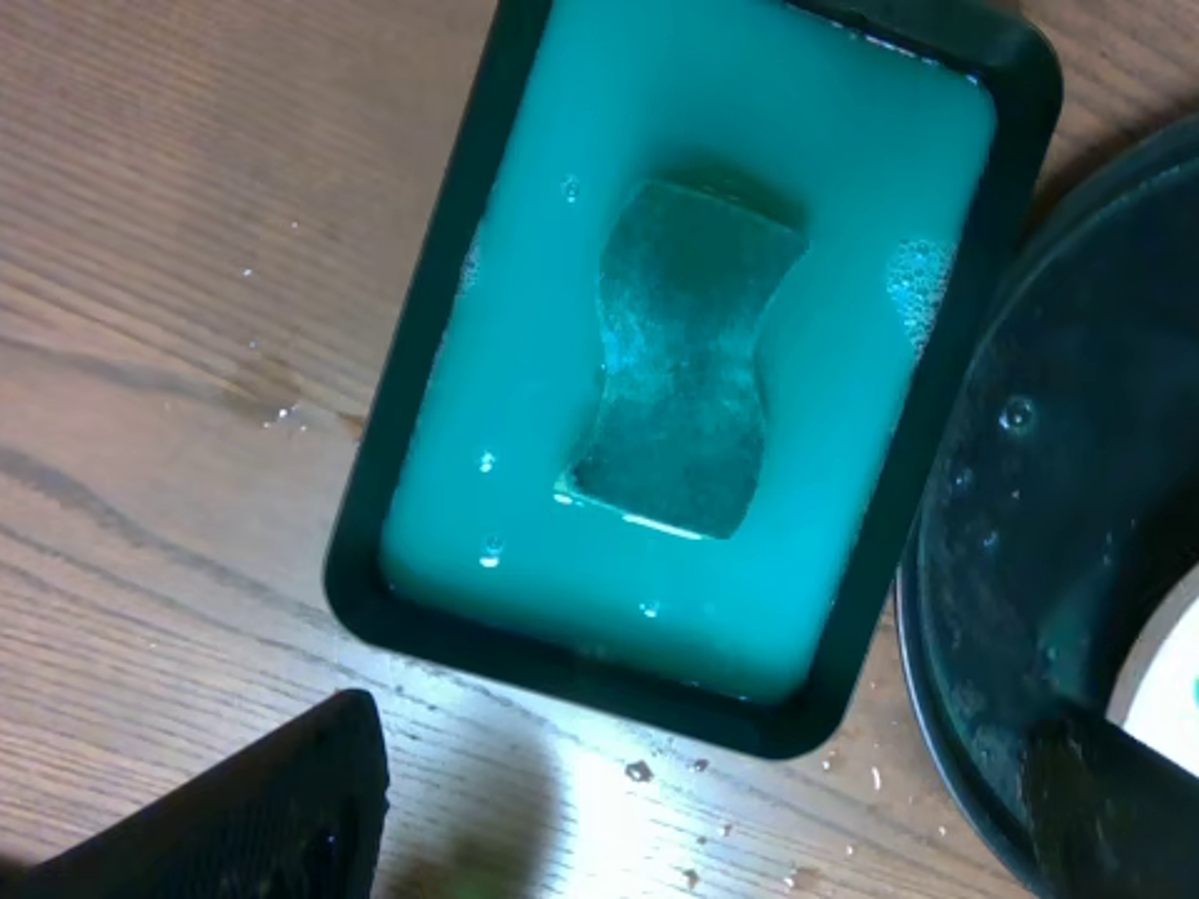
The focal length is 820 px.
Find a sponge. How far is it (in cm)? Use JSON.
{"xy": [680, 350], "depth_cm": 28.3}
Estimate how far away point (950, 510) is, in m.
0.32
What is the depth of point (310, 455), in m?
0.30
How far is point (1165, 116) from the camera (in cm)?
31.6
